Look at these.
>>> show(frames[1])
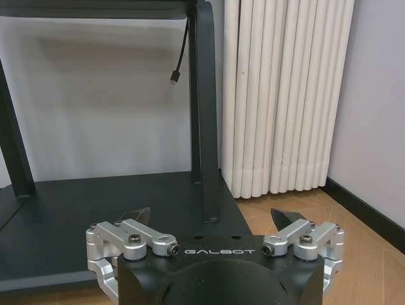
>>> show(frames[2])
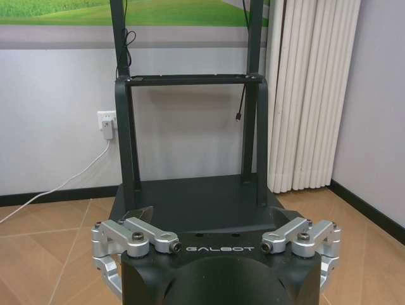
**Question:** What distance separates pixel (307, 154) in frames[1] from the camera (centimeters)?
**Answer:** 85.9 cm from the camera.

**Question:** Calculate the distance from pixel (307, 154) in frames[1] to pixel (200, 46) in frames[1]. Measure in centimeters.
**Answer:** 52.5 cm

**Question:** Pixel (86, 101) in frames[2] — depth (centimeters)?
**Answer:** 107.5 cm, roughly.

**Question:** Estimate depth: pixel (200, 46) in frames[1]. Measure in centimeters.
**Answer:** I'd estimate 55.1 cm.

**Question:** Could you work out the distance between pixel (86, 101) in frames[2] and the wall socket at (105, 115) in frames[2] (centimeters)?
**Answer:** Somewhere around 9.9 cm.

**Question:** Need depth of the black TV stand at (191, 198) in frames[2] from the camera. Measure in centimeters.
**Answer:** The black TV stand at (191, 198) in frames[2] sits about 108.2 cm away.

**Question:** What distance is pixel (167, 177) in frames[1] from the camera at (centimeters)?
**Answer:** 86.5 cm or so.

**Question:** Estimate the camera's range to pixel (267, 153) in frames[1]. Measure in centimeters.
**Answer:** Maybe 83.1 cm.

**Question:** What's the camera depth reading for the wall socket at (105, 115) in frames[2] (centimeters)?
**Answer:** It's about 110.6 cm away.

